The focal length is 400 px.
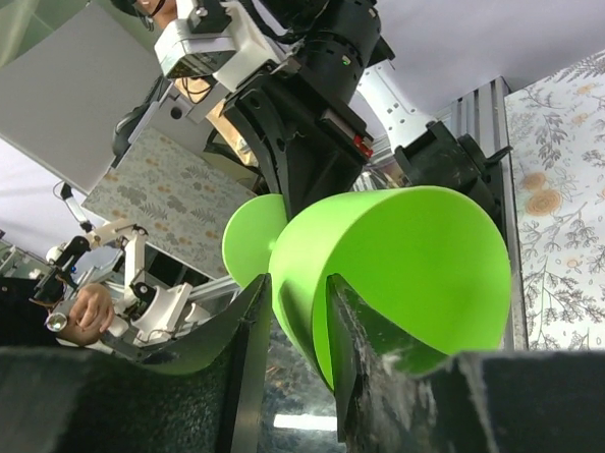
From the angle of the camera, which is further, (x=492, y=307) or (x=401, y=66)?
(x=401, y=66)

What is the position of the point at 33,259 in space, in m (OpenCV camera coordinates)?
(-1.893, 0.229, 2.762)

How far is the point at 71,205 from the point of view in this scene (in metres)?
2.810

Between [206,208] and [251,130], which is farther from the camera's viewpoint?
[206,208]

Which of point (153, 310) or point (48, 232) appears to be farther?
point (48, 232)

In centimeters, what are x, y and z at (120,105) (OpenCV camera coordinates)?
(-97.4, -64.9, 211.8)

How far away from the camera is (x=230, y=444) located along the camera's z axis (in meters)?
0.070

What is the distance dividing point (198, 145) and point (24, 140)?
0.987 meters

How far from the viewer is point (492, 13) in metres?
0.620

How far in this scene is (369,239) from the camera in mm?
179

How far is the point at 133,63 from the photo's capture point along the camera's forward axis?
7.250 ft

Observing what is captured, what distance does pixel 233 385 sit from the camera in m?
0.072

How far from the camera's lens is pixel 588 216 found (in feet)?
1.401

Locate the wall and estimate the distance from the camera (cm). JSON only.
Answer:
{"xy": [297, 305], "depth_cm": 14.4}

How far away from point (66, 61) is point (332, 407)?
221.6cm

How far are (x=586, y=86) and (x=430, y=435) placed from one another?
661 millimetres

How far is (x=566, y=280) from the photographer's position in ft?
1.318

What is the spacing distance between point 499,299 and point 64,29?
2513 millimetres
